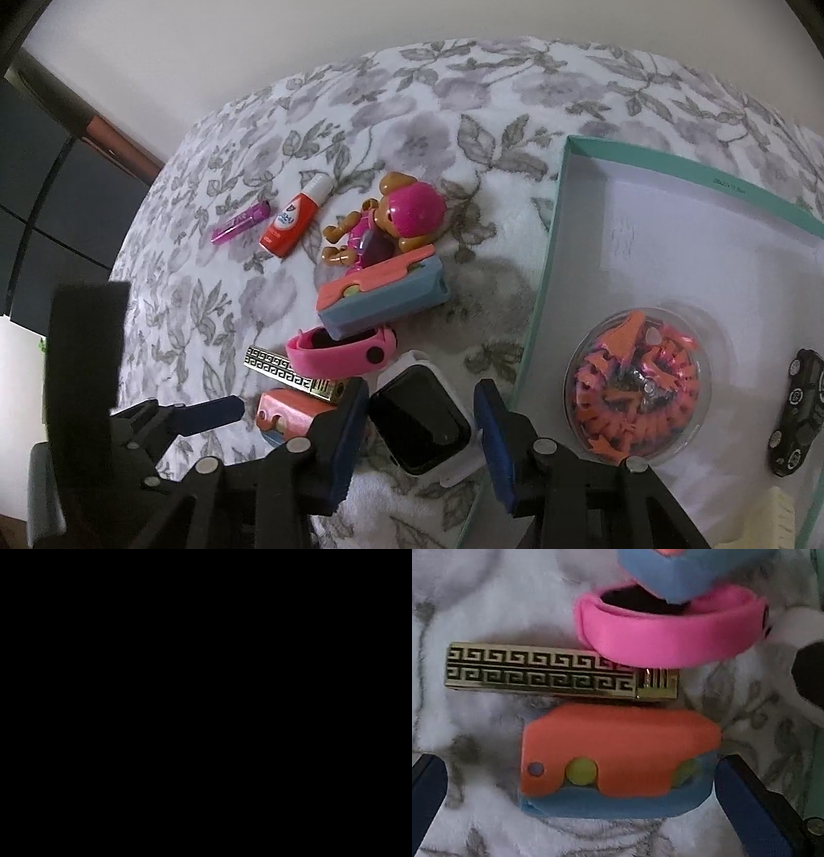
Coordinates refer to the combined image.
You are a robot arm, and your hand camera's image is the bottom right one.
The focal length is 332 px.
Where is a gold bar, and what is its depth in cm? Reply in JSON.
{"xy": [549, 670], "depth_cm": 10.9}
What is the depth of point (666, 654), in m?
0.09
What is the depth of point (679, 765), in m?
0.11
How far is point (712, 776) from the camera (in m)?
0.11
